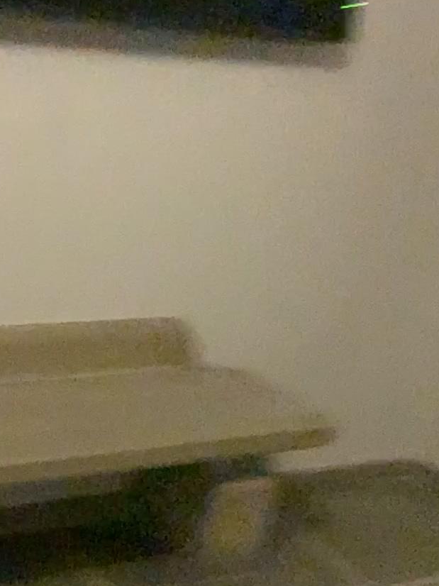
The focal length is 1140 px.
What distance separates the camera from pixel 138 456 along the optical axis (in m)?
2.68

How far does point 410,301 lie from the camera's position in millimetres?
3721

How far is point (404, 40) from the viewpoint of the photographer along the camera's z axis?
11.4 feet

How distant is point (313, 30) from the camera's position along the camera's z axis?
321cm

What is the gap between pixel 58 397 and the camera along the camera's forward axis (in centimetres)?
289

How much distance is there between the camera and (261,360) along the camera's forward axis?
3.52 meters

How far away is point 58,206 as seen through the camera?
3003 mm

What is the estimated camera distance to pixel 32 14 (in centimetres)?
278
